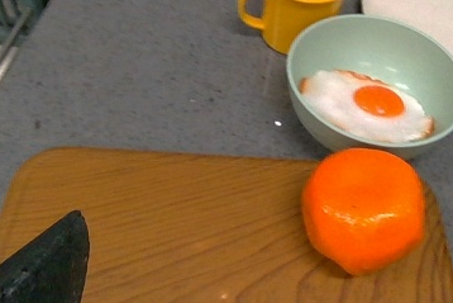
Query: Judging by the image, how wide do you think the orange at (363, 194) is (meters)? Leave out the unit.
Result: 0.072
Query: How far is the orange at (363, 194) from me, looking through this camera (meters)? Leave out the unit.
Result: 0.294
